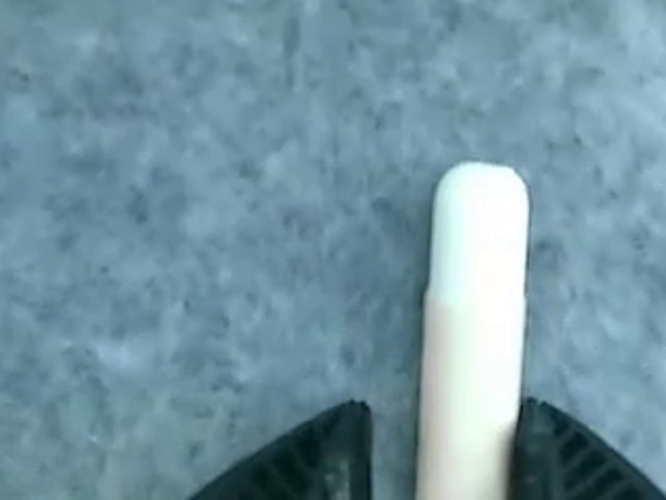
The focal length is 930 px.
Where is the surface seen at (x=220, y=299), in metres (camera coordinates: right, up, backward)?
(-0.014, -0.006, -0.122)

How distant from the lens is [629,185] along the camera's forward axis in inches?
4.42

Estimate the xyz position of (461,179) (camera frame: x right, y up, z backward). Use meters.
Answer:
(0.015, 0.008, -0.111)

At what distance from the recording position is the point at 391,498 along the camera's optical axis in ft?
0.406

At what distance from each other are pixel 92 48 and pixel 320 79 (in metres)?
0.028

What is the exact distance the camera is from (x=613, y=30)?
109mm

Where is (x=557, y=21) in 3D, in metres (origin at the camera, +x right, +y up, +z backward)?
(0.027, 0.027, -0.110)

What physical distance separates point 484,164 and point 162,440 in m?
0.056

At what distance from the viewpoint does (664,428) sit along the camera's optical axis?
0.384 ft

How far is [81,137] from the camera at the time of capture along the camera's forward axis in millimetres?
120

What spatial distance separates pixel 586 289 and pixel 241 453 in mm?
50

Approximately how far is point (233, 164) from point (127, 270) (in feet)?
0.064

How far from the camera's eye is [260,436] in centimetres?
12.4

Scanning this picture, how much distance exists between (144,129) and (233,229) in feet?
0.053

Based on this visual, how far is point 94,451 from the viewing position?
12.8cm

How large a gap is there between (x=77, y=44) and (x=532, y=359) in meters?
0.068

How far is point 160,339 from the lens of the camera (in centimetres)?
12.4

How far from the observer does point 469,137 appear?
11.4 centimetres
